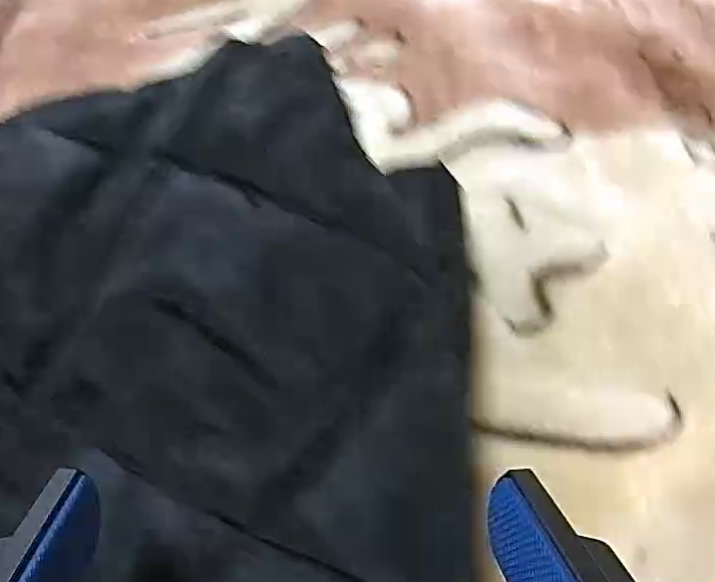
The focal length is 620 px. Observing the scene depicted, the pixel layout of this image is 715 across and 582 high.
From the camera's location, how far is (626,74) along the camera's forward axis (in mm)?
317

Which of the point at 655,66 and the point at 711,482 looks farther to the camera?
the point at 655,66

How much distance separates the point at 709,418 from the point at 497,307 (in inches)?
4.03

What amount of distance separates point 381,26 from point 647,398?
0.270 metres

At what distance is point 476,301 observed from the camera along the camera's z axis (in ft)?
0.849

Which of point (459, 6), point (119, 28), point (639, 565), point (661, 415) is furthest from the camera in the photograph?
point (119, 28)

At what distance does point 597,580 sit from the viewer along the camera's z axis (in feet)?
0.266

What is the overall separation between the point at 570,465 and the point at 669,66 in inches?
9.63

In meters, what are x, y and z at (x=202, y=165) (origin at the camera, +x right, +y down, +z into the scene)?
(-0.061, -0.051, 0.238)

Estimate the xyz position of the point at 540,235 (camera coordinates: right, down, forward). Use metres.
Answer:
(0.083, -0.025, 0.272)

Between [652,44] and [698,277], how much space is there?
16.2 cm

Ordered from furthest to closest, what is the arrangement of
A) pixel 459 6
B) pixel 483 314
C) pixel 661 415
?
pixel 459 6, pixel 483 314, pixel 661 415

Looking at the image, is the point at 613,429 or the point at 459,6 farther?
the point at 459,6

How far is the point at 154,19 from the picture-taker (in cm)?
42.2

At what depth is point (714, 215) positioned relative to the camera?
0.270m

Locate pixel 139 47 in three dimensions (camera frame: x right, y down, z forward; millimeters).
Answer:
(-154, -180, 407)

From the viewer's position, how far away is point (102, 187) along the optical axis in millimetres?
234

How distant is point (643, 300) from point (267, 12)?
31.1 centimetres

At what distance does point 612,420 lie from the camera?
0.735ft

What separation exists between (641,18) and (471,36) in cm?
11.8

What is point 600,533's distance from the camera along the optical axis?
20.1cm

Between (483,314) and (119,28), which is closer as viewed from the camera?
(483,314)

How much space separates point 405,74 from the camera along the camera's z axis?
1.109ft
